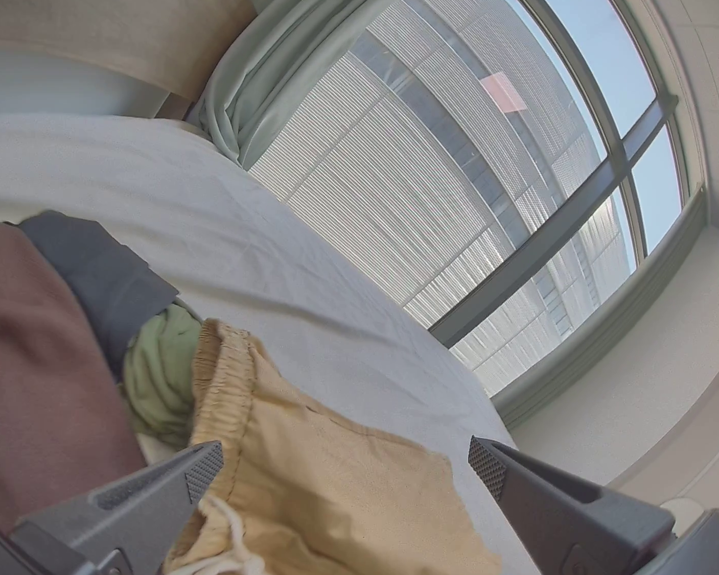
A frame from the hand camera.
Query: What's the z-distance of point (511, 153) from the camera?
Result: 1.161 m.
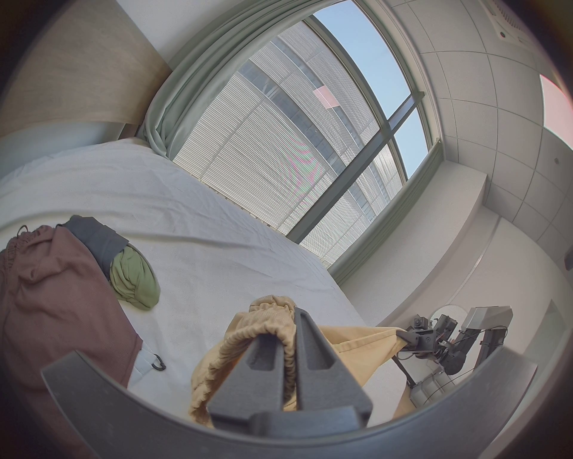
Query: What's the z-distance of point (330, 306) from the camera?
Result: 0.848 m.
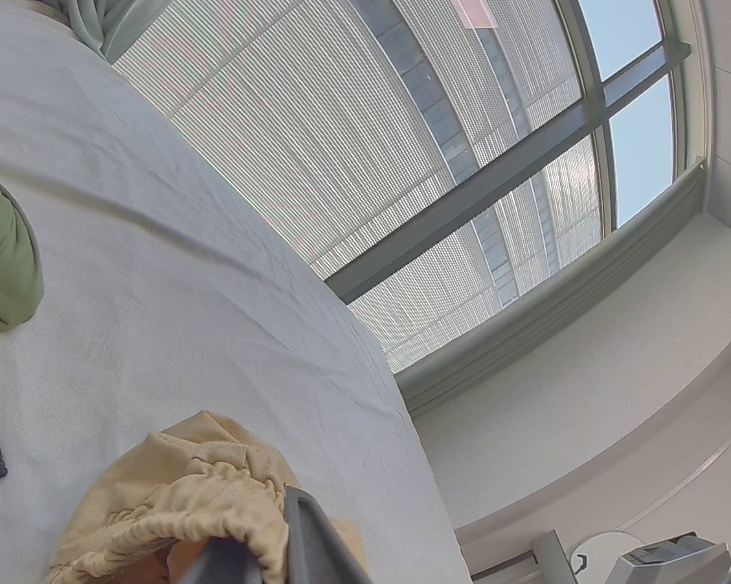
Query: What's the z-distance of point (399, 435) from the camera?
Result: 1.056 m.
